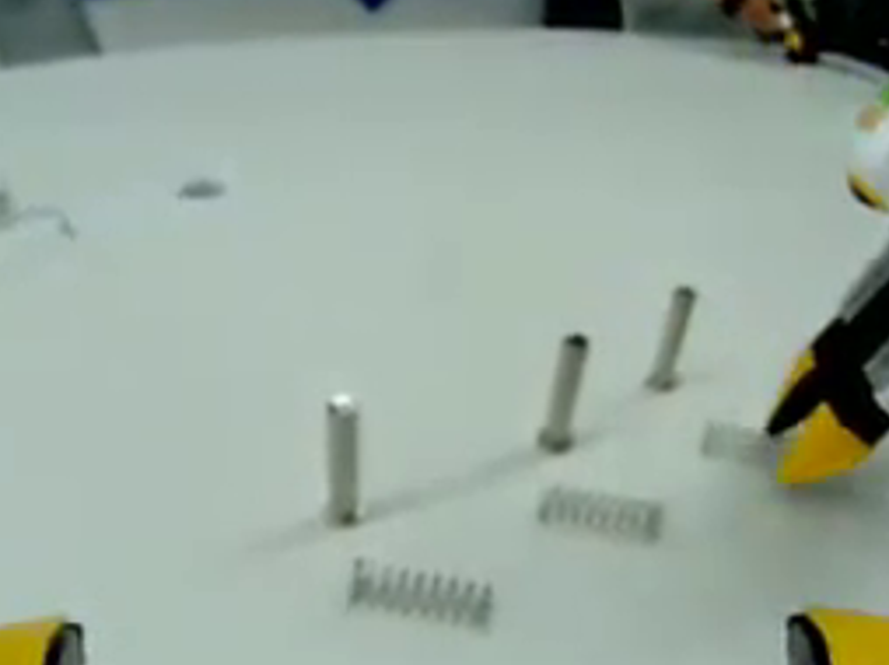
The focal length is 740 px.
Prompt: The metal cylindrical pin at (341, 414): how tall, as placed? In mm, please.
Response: 57 millimeters

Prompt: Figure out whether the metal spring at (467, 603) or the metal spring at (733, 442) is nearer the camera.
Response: The metal spring at (467, 603)

